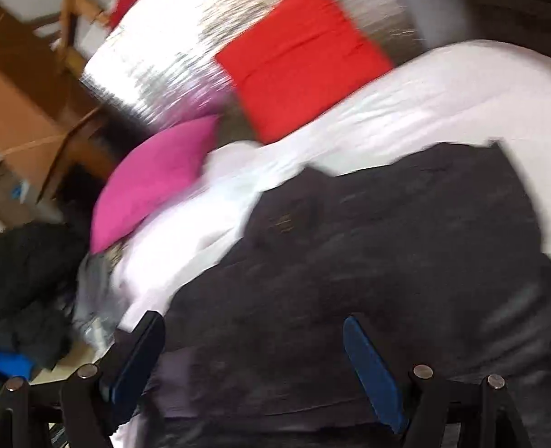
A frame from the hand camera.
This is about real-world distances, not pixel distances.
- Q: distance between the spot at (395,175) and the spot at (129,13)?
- 0.904 m.
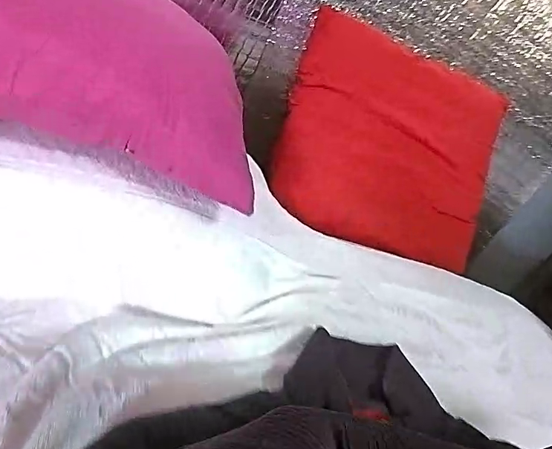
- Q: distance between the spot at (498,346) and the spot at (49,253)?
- 0.636 m.
